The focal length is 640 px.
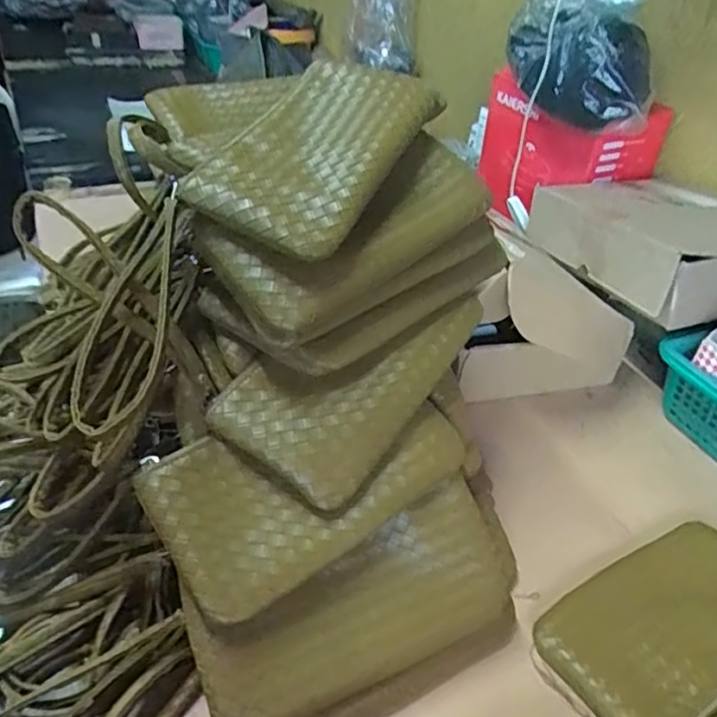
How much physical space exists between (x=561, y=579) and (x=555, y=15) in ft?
2.205

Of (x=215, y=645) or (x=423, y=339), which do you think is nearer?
(x=215, y=645)

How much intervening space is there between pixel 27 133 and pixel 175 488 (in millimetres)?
1092

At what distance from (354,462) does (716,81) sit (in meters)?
0.744

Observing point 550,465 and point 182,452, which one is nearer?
point 182,452

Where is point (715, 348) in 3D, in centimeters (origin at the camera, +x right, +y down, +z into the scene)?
(34.3, -1.0, 61.5)

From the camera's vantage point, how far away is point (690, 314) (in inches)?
25.92

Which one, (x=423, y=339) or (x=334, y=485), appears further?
(x=423, y=339)

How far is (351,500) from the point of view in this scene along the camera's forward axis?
417 mm

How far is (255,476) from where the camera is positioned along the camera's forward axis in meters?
0.417

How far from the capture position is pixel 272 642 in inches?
15.37

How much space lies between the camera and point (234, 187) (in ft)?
1.347

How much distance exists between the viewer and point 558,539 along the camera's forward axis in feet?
1.812

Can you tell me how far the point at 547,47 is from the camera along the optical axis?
0.796 meters

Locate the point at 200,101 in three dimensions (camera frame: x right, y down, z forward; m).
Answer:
(-0.137, -0.223, 0.556)

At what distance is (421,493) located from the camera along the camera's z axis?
1.457ft

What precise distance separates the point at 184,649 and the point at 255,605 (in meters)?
0.065

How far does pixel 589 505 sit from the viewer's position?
1.900 ft

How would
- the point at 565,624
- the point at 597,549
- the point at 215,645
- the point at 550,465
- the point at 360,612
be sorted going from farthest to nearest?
1. the point at 550,465
2. the point at 597,549
3. the point at 565,624
4. the point at 360,612
5. the point at 215,645

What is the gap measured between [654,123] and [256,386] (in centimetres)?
72.1

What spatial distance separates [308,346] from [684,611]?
34.8cm

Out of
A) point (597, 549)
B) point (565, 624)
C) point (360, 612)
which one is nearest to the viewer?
point (360, 612)

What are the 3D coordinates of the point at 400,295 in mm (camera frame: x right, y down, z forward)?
(30, -45, 454)
